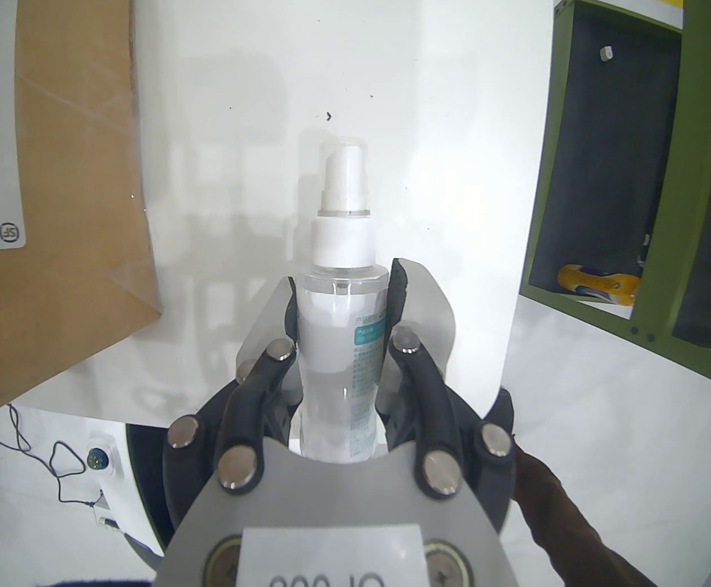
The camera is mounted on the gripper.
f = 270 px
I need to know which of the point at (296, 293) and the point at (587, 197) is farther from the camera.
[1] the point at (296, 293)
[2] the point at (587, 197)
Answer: 2
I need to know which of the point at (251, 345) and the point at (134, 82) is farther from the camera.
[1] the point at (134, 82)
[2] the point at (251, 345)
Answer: 1
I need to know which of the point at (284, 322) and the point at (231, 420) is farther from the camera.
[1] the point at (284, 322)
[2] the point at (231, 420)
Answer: 1
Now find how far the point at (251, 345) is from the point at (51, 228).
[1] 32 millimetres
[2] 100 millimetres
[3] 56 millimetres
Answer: 2
